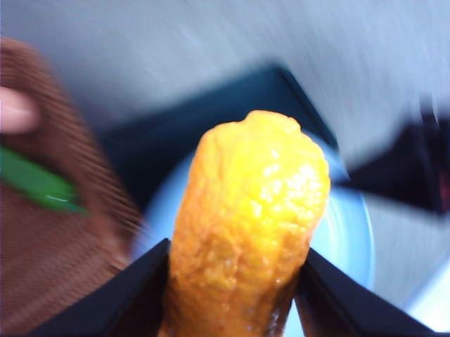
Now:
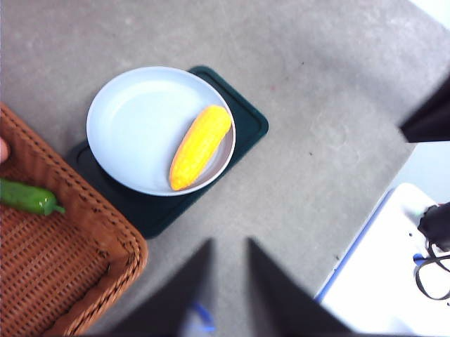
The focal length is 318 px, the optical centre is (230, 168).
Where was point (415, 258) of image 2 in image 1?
out of view
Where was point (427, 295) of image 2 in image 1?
out of view
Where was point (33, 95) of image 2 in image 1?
[74, 50]
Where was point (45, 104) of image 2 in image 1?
[86, 65]
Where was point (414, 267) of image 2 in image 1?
out of view
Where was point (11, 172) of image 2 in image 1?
[31, 143]
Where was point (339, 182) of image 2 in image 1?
[402, 235]
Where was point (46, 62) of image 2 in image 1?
[97, 12]
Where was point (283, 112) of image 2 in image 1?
[355, 136]
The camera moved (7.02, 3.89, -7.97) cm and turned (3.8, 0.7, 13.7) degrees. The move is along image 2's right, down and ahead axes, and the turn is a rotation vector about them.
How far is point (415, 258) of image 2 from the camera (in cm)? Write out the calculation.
Match in image 1: out of view, so can't triangulate
Depth by eye ≈ 47.8 cm
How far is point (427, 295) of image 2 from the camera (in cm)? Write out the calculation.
Match in image 1: out of view, so can't triangulate
Depth by eye ≈ 45.8 cm
